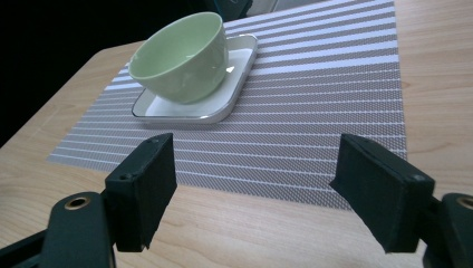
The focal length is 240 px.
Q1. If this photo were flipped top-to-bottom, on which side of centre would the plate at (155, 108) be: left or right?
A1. left

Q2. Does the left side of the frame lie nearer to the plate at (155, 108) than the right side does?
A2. yes

